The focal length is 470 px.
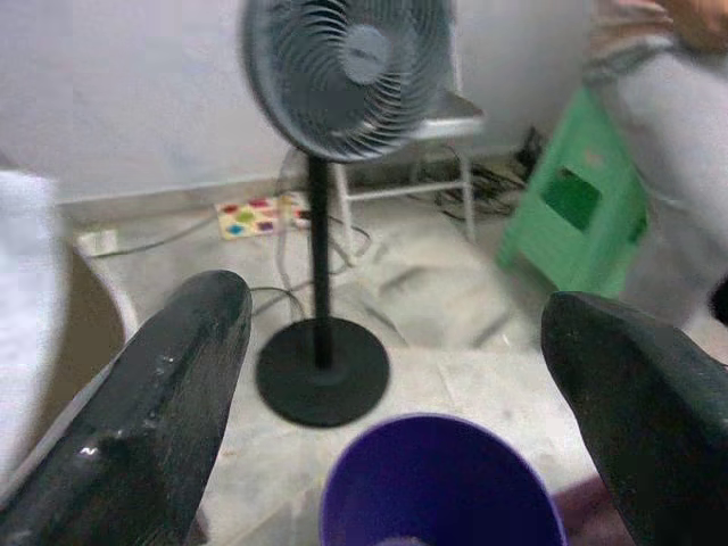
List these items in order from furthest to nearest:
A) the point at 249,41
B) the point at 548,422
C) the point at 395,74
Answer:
the point at 548,422 → the point at 395,74 → the point at 249,41

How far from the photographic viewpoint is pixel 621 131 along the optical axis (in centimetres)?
84.1

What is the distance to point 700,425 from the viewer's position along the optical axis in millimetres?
59

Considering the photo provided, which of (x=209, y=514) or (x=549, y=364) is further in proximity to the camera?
(x=209, y=514)

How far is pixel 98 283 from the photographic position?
0.360 metres

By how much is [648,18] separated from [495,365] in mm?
733

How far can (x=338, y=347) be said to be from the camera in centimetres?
102.2

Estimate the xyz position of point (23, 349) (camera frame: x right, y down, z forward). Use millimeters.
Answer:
(-125, 27, 169)

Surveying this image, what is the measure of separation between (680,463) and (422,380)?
0.967 m

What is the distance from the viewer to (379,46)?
1.742 feet

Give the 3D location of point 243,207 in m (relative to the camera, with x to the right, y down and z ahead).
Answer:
(-0.380, -0.206, 1.421)

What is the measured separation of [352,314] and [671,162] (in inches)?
28.08

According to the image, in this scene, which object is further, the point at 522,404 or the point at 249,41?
the point at 522,404

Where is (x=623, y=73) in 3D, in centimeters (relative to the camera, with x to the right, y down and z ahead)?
(46.8, -36.9, 84.3)

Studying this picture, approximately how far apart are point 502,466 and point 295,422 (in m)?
0.442

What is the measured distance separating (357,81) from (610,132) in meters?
0.670

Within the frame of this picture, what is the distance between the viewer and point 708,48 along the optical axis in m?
0.786

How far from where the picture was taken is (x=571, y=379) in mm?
91

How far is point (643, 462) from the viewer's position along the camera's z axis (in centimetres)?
7.0

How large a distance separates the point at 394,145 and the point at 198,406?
0.564 m

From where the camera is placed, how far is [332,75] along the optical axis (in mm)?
536

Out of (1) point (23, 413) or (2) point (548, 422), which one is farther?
(2) point (548, 422)

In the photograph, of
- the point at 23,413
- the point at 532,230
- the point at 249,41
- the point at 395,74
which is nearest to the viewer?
the point at 23,413
